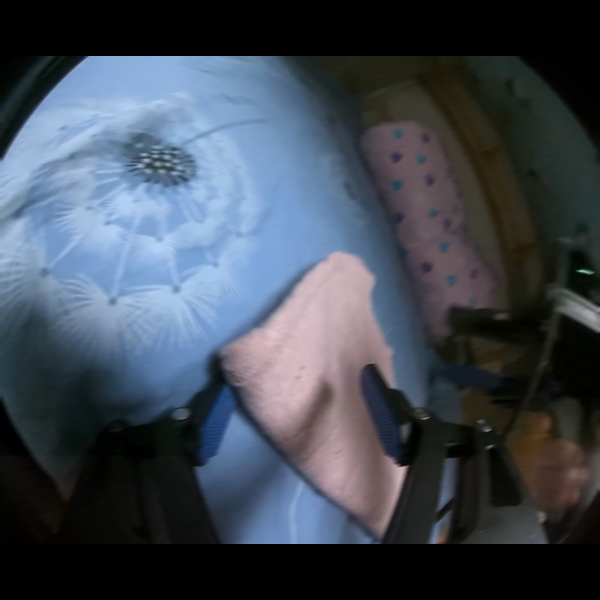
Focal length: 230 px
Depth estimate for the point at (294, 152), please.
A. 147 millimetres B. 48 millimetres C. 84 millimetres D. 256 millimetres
D
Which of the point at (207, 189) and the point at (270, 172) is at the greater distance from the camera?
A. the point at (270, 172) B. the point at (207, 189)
A
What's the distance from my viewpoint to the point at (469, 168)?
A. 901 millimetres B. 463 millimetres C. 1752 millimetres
A
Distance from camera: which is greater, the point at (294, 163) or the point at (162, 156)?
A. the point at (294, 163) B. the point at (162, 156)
A
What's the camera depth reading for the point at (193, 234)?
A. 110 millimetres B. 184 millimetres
A
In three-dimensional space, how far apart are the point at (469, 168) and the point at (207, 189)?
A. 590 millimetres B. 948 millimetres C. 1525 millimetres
C
